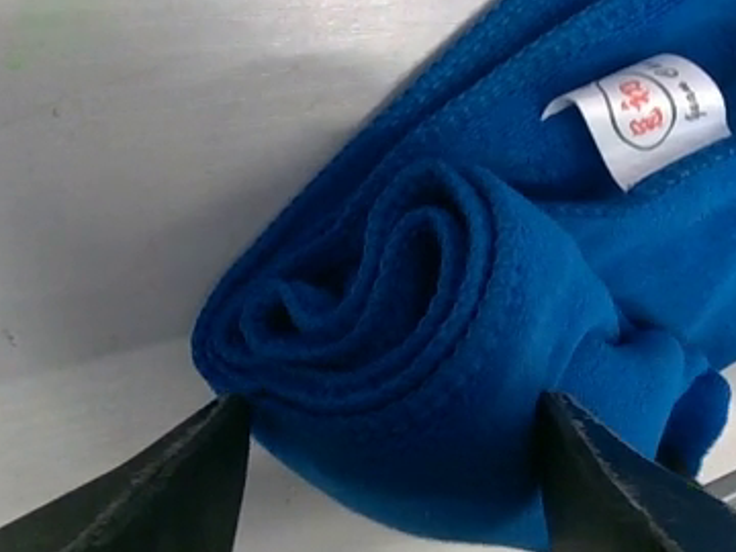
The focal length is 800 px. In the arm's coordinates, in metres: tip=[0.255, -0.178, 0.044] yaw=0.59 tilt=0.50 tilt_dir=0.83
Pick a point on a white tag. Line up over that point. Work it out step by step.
White tag: pixel (638, 119)
Spot straight below the gripper: (394, 399)
Gap right in the picture ≈ 0.057 m
Gap up in the picture ≈ 0.037 m
Picture right, in the arm's axes = (cos(yaw), sin(yaw)) = (cos(0.59), sin(0.59)) = (0.831, 0.556)
Picture up, in the arm's axes = (-sin(yaw), cos(yaw)) = (-0.556, 0.831)
Move = gap right × picture right + gap up × picture up = 0.057 × (0.831, 0.556) + 0.037 × (-0.556, 0.831) = (0.027, 0.062) m
New position = tip + move = (0.255, -0.178) + (0.027, 0.062) = (0.282, -0.116) m
Length of the move = √(0.027² + 0.062²) = 0.068 m
Lined up already (within 0.02 m)? 0.068 ≥ 0.02, so no
